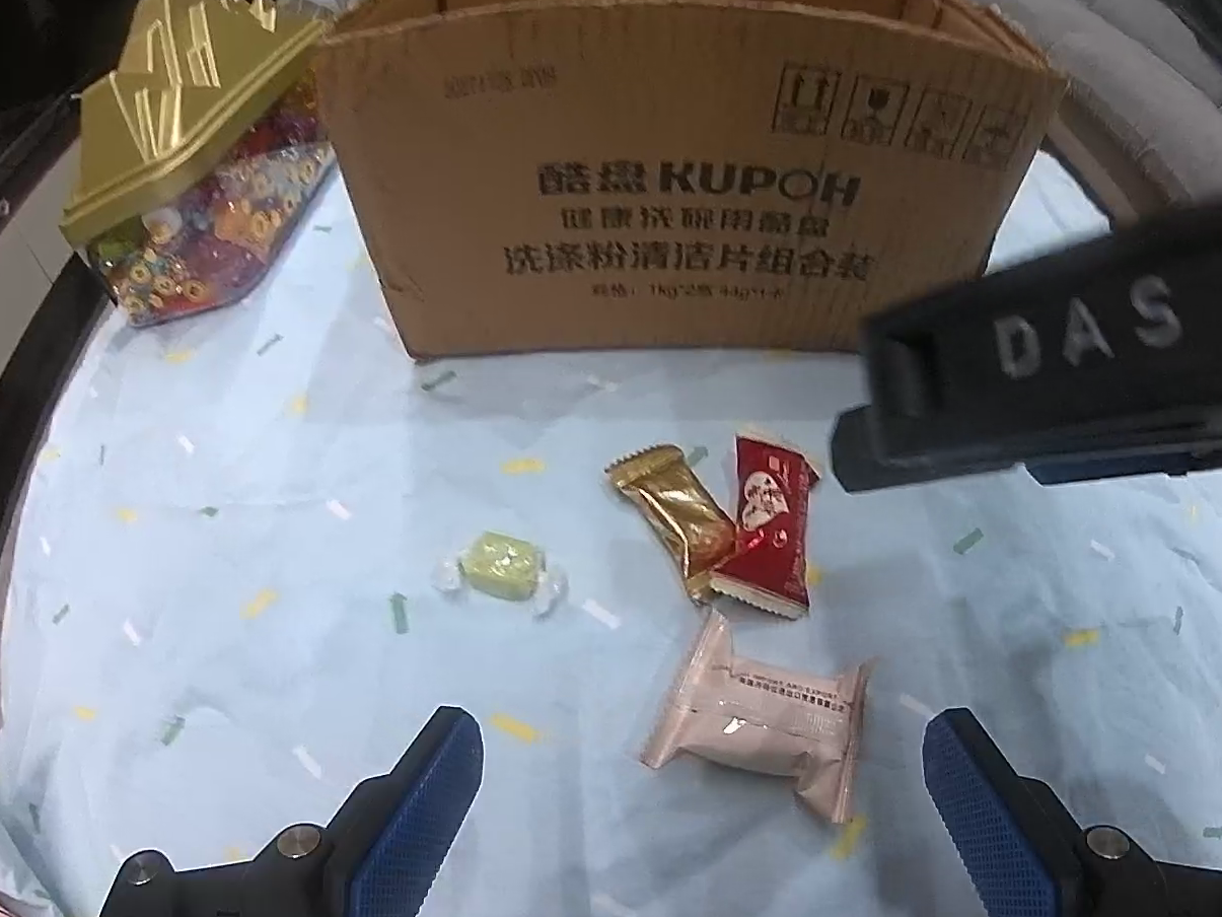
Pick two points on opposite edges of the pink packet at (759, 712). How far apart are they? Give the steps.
Physical size ≈ 5.6 cm
Edge pixels: (673, 686), (859, 743)
Size in the image = √((859 - 673)² + (743 - 686)²) = 195 px
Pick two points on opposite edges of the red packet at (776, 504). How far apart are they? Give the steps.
Physical size ≈ 5.7 cm
Edge pixels: (757, 605), (787, 446)
Size in the image = √((787 - 757)² + (605 - 446)²) = 162 px
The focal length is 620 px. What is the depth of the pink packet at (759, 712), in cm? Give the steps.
Depth = focal length · physical size / size in the image = 620 · 5.6 / 195 = 17.8 cm
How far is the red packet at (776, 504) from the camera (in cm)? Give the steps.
Depth = focal length · physical size / size in the image = 620 · 5.7 / 162 = 21.8 cm
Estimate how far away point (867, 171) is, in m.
0.17
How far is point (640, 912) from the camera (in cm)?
16.4
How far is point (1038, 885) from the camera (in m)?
0.07
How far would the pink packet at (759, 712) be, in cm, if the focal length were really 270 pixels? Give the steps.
Depth = focal length · physical size / size in the image = 270 · 5.6 / 195 = 7.8 cm
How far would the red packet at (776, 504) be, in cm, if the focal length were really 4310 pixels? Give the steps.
Depth = focal length · physical size / size in the image = 4310 · 5.7 / 162 = 151.6 cm
